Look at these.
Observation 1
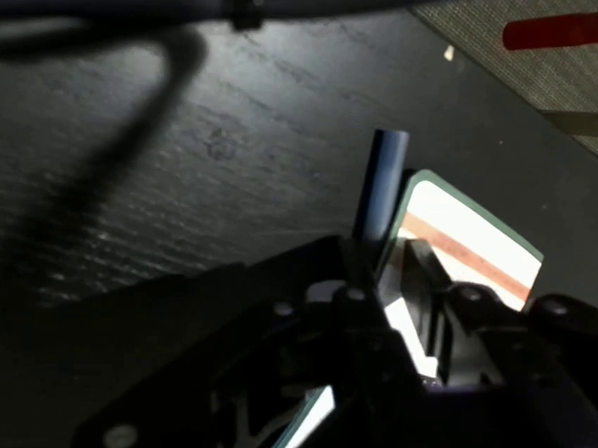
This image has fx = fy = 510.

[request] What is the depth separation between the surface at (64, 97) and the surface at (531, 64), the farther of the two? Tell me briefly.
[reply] by 1.033 m
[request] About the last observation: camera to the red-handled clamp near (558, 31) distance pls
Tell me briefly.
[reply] Depth: 0.353 m.
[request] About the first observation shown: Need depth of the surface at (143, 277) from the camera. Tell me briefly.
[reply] The depth is 0.143 m.
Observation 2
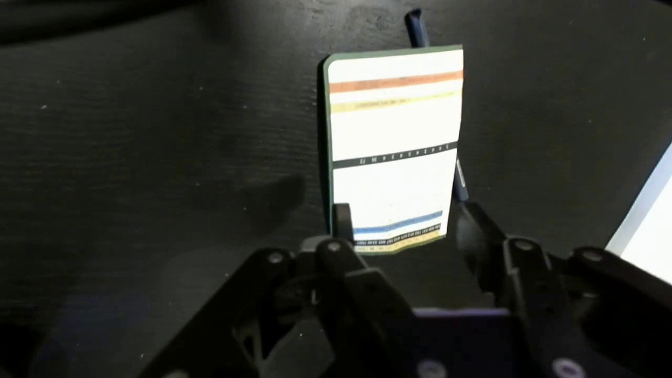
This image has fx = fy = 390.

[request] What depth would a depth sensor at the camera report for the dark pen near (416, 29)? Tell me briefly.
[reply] That's 0.248 m.
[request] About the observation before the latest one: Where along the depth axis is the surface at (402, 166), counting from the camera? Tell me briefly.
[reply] Looks like 0.166 m.
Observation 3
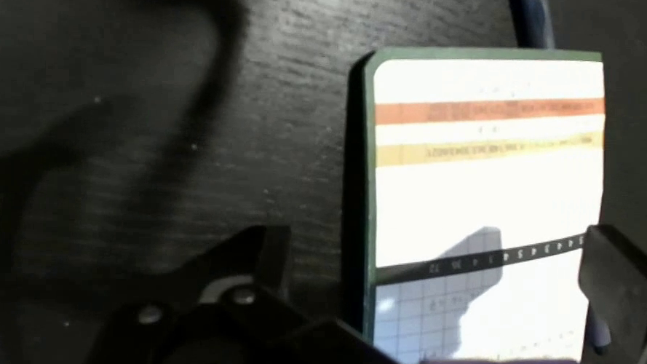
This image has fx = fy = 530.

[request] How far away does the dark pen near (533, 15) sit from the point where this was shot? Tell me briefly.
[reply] About 0.181 m from the camera.
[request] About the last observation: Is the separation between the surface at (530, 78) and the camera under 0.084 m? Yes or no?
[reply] no
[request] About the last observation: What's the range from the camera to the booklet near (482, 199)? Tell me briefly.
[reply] Roughly 0.185 m from the viewpoint.
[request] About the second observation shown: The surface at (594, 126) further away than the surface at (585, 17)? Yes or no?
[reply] yes
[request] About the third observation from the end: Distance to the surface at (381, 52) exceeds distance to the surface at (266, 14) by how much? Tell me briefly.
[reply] Roughly 0.022 m.
